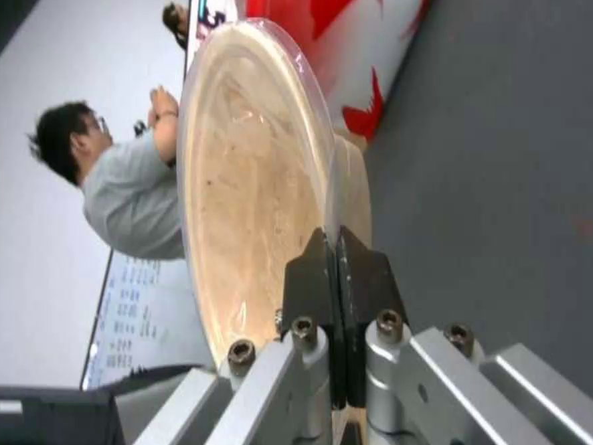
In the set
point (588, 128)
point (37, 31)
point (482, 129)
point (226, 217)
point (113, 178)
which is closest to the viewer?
point (226, 217)

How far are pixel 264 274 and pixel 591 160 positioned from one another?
29.8 cm

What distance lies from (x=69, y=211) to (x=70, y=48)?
170.7 cm

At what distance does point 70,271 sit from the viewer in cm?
247.8

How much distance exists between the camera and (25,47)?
3.37 meters

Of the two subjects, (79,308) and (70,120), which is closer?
(70,120)

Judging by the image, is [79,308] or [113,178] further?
[79,308]

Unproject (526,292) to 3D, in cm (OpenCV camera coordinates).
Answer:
(24.1, 5.5, 33.4)

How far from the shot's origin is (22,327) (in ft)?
7.30

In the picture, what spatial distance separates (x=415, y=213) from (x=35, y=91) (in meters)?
3.91

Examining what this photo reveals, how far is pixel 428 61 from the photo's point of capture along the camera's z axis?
49.7 cm

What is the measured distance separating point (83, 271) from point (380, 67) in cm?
269.7

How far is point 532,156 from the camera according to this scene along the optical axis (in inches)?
13.06

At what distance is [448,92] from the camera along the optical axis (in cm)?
45.2

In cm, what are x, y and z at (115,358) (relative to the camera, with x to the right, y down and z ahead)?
(-117.8, 66.6, 214.8)

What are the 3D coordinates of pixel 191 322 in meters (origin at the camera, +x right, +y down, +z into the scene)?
(-0.762, 0.552, 2.409)

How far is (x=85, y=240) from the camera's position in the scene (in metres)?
2.63

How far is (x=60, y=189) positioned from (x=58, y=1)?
2.17m

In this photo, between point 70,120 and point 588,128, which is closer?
point 588,128

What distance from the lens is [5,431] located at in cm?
46.4

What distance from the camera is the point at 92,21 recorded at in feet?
12.69

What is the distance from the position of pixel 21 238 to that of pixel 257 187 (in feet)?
10.08

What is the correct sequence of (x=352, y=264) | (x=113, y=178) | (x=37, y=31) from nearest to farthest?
1. (x=352, y=264)
2. (x=113, y=178)
3. (x=37, y=31)
